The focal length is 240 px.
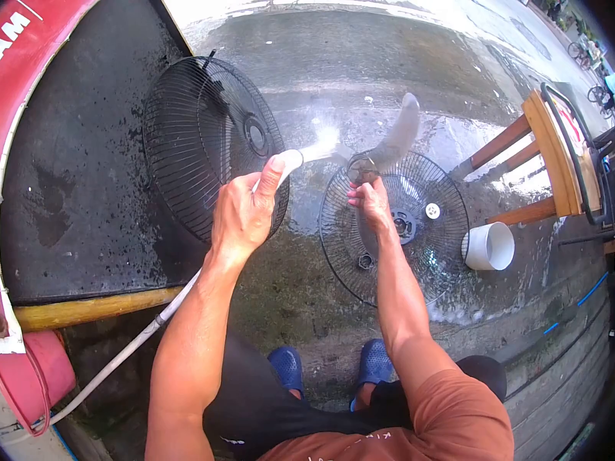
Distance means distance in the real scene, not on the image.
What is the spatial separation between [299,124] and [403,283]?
63.7 cm

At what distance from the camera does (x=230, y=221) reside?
27.0 centimetres

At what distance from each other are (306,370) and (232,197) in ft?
2.033

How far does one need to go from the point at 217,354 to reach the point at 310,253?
1.618 ft

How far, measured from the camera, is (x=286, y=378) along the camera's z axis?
578 mm

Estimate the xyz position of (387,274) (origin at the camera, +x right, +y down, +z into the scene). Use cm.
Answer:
(15.6, 8.6, 43.4)

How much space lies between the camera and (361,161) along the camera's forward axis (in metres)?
0.540

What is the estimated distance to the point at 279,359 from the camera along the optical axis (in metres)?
0.615

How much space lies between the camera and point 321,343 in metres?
0.675

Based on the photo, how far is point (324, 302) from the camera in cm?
69.0

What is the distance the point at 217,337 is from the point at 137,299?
0.113 m

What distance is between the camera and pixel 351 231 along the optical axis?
731 mm

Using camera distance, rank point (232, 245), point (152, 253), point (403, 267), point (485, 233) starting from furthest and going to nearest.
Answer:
point (485, 233) → point (403, 267) → point (152, 253) → point (232, 245)

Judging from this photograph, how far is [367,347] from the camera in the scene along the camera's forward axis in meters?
0.652

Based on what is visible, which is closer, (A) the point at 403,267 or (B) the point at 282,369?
(A) the point at 403,267

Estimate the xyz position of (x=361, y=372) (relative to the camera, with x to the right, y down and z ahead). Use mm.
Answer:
(170, 425, 604)

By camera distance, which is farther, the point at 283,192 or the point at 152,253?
the point at 283,192

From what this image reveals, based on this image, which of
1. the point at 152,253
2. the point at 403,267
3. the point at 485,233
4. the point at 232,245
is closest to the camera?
the point at 232,245

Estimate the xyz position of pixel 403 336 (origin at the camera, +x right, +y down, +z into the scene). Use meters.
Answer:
(0.171, 0.186, 0.364)

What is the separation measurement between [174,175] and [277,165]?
18.7 cm

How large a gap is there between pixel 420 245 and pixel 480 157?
503mm

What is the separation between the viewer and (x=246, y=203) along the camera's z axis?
0.876ft
